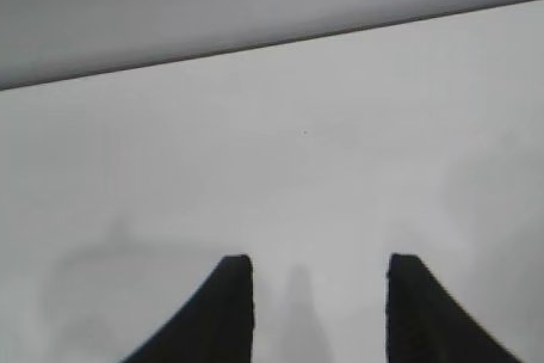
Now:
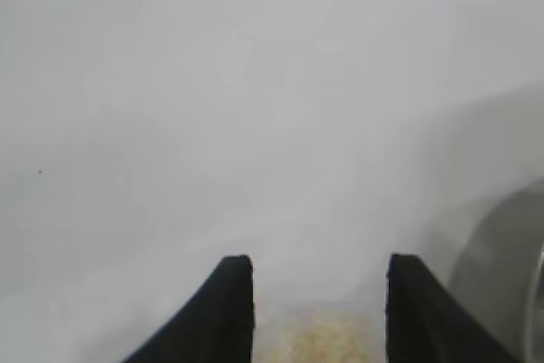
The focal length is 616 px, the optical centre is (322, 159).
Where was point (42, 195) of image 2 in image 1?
out of view
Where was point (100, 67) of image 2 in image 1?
[73, 220]
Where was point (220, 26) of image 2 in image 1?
[237, 170]
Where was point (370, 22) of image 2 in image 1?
[434, 178]
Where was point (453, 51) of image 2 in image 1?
[540, 230]
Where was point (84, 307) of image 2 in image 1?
out of view
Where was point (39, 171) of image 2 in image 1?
out of view
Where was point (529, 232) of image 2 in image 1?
out of view
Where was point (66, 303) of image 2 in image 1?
out of view
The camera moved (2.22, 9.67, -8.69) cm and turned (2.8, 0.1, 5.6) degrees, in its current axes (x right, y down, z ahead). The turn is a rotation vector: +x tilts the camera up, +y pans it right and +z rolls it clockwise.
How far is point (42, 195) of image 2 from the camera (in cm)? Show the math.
Match in image 1: out of view, so can't triangulate
Depth ≈ 30.8 cm
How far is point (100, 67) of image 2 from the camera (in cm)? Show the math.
Match in image 1: (73, 220)
Lens distortion: small
With the camera's turn undone = (73, 220) rotated by (-2.8, -0.1, -5.6) degrees = (79, 275)
Shift in y = 275 - 67 = 208 px
Pixels from centre = 275 - 159 = 116 px
Depth = (focal length · move down - pixels from centre · move ahead) / shift = (616 · 9.67 - 116 · (-8.69)) / 208 = (5956.72 - (-1008.04)) / 208 = 6964.76 / 208 = 33.5 cm
